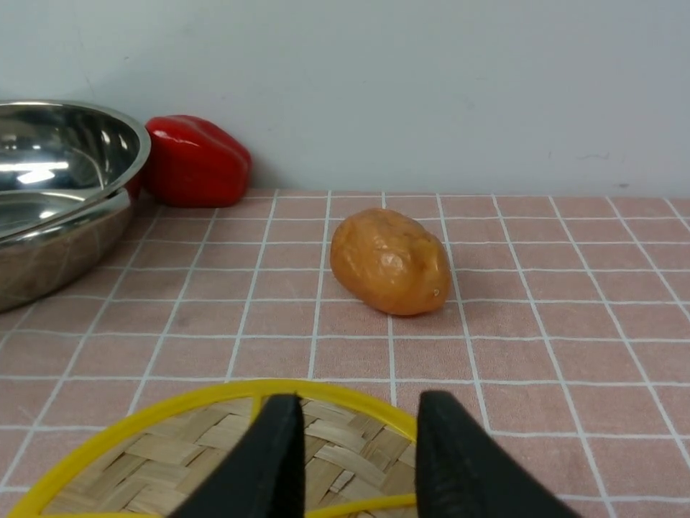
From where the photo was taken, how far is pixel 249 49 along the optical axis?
52.8cm

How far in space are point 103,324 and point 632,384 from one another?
317 mm

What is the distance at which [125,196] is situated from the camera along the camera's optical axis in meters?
0.41

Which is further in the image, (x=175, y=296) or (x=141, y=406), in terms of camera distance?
(x=175, y=296)

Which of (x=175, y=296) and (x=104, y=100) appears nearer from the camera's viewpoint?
(x=175, y=296)

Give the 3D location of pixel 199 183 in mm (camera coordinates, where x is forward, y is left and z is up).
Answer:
(533, 119, 62)

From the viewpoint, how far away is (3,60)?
54.8 cm

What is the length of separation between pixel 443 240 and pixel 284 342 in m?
0.16

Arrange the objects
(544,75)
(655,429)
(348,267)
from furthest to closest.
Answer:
(544,75) > (348,267) > (655,429)

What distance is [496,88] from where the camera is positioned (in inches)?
20.93

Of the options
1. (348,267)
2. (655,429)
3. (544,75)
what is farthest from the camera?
(544,75)

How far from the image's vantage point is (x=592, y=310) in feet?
1.37

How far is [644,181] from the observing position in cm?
56.8

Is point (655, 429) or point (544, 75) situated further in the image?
point (544, 75)

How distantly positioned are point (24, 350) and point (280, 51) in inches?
11.64

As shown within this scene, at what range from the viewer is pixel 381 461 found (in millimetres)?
306

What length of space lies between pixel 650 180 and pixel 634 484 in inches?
13.34

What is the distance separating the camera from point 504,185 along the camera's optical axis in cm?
58.1

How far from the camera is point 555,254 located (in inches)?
18.72

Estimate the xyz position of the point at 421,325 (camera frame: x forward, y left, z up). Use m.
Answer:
(0.408, -0.048, -0.042)

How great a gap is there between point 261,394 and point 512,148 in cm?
32.8

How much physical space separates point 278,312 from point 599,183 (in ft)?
1.05

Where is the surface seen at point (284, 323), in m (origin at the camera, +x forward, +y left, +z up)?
(0.412, 0.038, -0.041)
